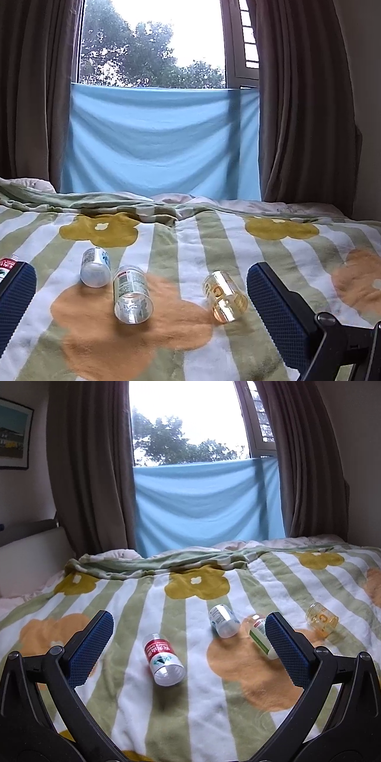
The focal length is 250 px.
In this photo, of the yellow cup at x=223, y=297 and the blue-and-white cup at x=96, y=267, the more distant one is the blue-and-white cup.
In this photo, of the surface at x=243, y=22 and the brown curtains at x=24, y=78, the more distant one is the surface at x=243, y=22.
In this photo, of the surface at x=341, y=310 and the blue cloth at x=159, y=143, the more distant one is the blue cloth at x=159, y=143.
